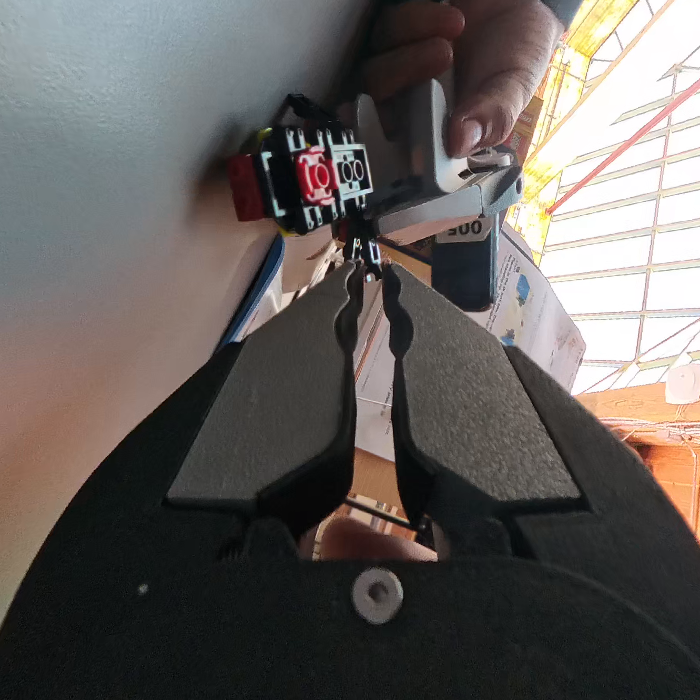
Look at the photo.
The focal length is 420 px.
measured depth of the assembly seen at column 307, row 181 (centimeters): 10.7
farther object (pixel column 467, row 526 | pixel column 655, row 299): pixel column 655, row 299
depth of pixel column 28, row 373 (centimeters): 7.5
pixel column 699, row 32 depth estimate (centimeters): 383.8
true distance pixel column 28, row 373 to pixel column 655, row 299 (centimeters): 578.6
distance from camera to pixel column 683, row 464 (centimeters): 302.8
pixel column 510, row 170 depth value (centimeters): 19.8
